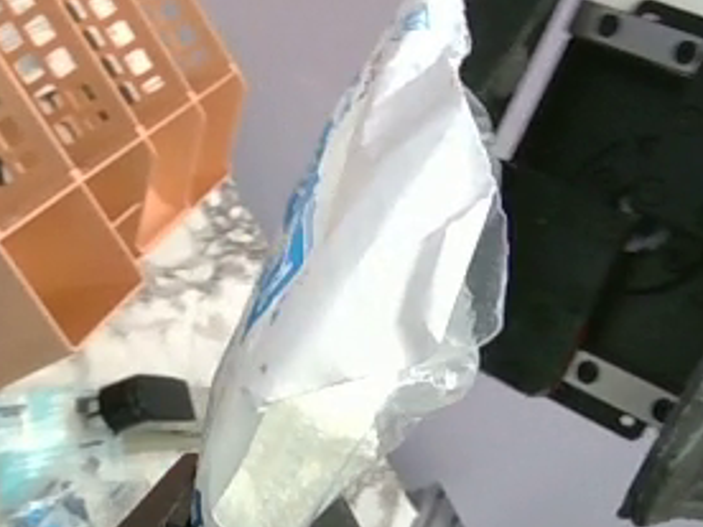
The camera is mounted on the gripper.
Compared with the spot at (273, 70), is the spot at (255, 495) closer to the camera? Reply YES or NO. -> YES
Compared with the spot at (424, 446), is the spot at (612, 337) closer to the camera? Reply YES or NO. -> YES
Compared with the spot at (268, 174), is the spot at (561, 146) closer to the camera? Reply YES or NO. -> YES
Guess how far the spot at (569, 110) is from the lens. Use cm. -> 25.9 cm
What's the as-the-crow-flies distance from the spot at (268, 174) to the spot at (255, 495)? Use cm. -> 78.4 cm
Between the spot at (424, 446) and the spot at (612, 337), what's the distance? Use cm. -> 69.4 cm
